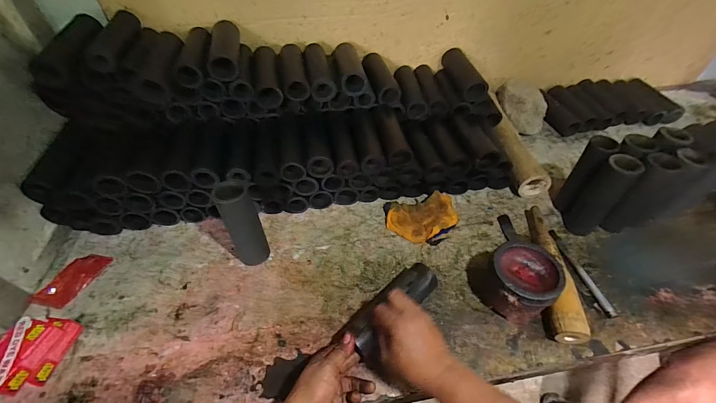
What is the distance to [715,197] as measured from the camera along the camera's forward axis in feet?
2.416

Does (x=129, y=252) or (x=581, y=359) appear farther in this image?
(x=129, y=252)

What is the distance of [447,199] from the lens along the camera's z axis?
2.373 feet

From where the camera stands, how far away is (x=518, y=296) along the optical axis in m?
0.486

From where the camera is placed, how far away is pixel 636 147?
603 millimetres

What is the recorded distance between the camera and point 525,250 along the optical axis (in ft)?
1.763

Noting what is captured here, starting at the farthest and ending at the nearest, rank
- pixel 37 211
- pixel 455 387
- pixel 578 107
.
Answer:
pixel 578 107 > pixel 37 211 > pixel 455 387

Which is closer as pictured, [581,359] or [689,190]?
[581,359]

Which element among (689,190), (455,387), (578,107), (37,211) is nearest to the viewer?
(455,387)

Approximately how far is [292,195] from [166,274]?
0.928ft

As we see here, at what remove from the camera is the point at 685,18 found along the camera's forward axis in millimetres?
970

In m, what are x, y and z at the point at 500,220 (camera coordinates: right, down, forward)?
(0.317, 0.042, 0.699)

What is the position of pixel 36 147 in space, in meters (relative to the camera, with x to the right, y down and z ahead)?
(-0.622, -0.104, 0.610)

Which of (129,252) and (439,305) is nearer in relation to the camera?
(439,305)

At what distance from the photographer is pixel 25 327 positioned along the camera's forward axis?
472mm

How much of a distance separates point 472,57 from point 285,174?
64.6 cm

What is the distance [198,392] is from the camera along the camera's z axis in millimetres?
467

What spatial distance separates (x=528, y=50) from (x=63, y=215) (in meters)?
1.206

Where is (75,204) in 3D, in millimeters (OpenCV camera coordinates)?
(-546, 6, 609)

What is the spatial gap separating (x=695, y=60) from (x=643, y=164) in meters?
0.912

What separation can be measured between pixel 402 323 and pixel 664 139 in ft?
2.079

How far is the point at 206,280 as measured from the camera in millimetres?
595

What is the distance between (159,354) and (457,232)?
1.904ft
